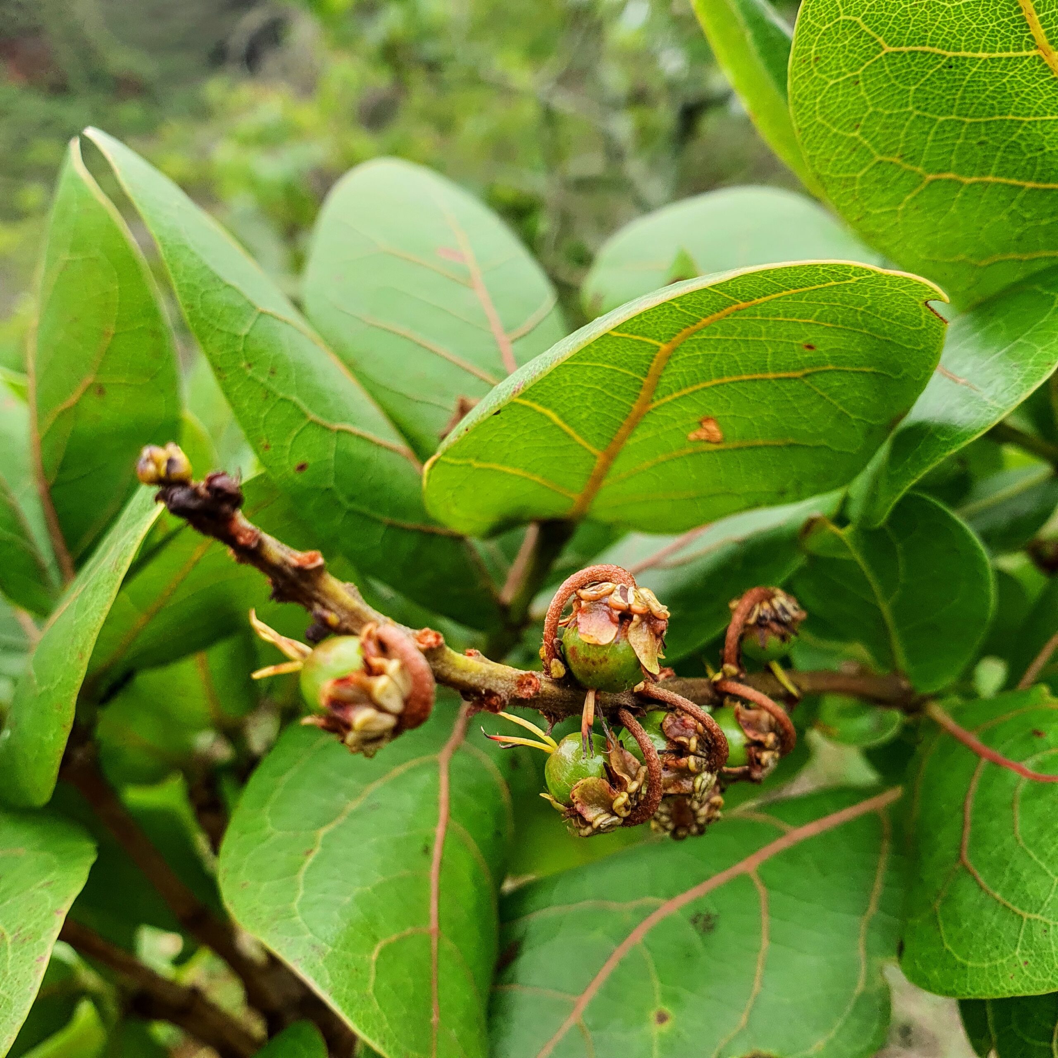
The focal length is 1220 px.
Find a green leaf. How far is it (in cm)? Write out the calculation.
Location: (696, 402)
Edge pixels: (425, 491), (942, 322)
Span in the image = √((942 - 425)² + (491 - 322)²) = 544 px
Physical span ≈ 7.0 cm
Distance from the camera = focal length · physical span / span in the image = 1220 · 7.0 / 544 = 15.7 cm
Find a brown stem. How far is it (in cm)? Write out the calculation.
Location: (449, 664)
Edge pixels: (158, 495), (914, 707)
Span in the image = √((914 - 158)² + (707 - 495)²) = 785 px
Physical span ≈ 8.6 cm
Distance from the camera = focal length · physical span / span in the image = 1220 · 8.6 / 785 = 13.4 cm
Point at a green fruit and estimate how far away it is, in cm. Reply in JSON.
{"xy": [601, 661], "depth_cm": 13.7}
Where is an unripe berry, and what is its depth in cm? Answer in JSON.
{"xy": [573, 766], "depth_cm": 13.9}
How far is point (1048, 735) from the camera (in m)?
0.177
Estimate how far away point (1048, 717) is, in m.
0.180
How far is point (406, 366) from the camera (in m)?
0.210
